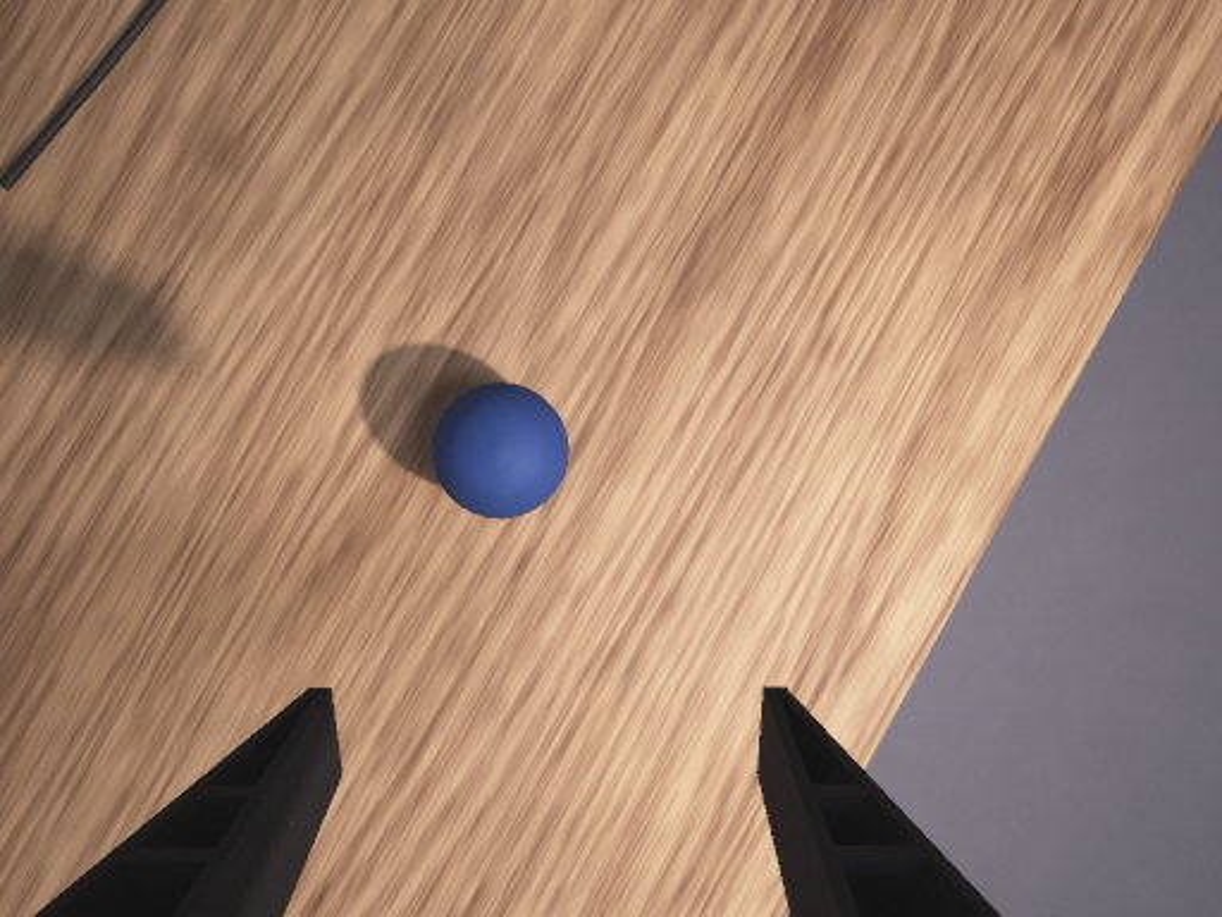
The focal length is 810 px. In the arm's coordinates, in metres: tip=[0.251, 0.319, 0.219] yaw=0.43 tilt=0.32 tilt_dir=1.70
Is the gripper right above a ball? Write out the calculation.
Ball: at (500, 450)
Spot straight below the gripper: (540, 579)
Offset right in the image ≈ -0.011 m
Offset up in the image ≈ 0.045 m
Image right, in the arm's axes = (cos(yaw), sin(yaw)) = (cos(0.43), sin(0.43)) = (0.909, 0.417)
Image up, in the arm's axes = (-sin(yaw), cos(yaw)) = (-0.417, 0.909)
Move = offset right × image right + offset up × image up = -0.011 × (0.909, 0.417) + 0.045 × (-0.417, 0.909) = (-0.029, 0.036) m
Goal = tip + move = (0.251, 0.319) + (-0.029, 0.036) = (0.222, 0.355) m
Length of the move = √((-0.029)² + 0.036²) = 0.046 m
Lined up (within 0.02 m)? 0.046 ≥ 0.02, so no
